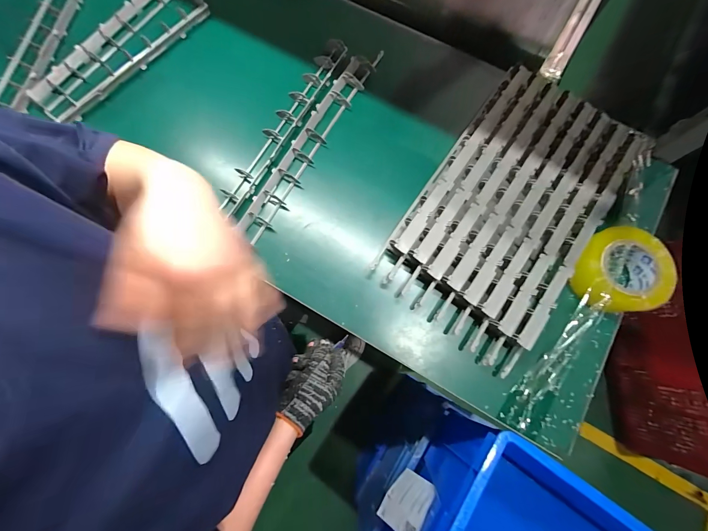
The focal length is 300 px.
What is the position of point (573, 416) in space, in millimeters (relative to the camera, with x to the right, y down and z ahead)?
(346, 238, 472)

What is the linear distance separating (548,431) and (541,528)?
46.9 cm

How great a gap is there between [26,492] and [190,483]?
0.099m

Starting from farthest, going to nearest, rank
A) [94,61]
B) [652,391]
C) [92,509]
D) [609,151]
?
[652,391], [94,61], [609,151], [92,509]

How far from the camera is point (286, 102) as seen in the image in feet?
2.043

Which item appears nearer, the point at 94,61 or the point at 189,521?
the point at 189,521

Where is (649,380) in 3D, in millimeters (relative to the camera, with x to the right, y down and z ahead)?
(1207, 470, 1225)

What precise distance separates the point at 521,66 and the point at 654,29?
184.9 cm

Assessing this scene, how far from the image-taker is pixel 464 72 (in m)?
0.607

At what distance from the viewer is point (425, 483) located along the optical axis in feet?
2.044

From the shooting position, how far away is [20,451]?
0.151 metres

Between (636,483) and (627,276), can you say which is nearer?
(627,276)

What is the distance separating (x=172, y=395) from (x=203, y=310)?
68 mm

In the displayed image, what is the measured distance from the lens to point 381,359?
1307 millimetres

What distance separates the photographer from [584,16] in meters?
0.648

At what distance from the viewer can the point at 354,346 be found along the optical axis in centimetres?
126.2

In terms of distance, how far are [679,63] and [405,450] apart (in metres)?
2.246

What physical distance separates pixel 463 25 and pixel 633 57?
1778mm

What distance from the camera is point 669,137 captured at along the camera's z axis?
530 mm

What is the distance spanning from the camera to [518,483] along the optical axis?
0.720 m

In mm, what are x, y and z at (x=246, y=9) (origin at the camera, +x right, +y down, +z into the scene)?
(-261, -622, 728)

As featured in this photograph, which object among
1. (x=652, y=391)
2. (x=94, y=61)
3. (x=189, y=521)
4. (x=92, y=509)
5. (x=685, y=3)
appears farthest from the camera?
(x=685, y=3)

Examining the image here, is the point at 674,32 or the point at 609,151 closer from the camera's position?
the point at 609,151
